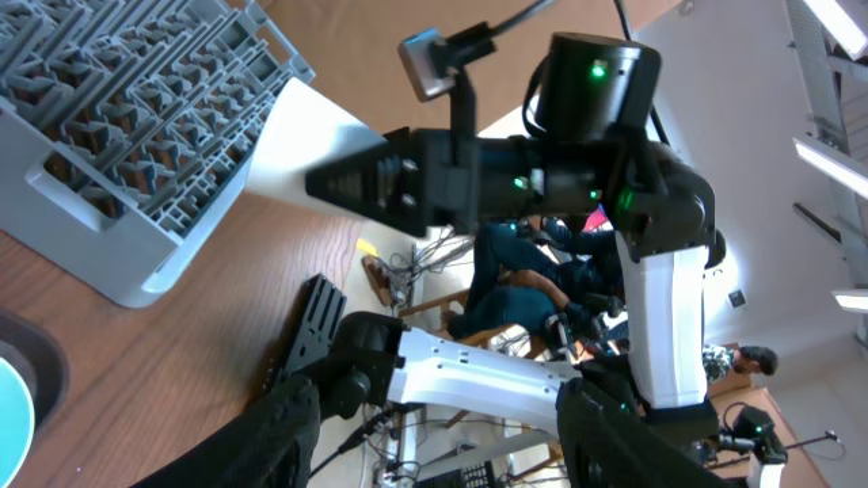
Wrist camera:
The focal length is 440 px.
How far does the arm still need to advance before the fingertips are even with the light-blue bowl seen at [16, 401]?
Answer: 12.9cm
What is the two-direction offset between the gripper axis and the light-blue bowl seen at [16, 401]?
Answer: 26.0cm to the left; 13.4cm down
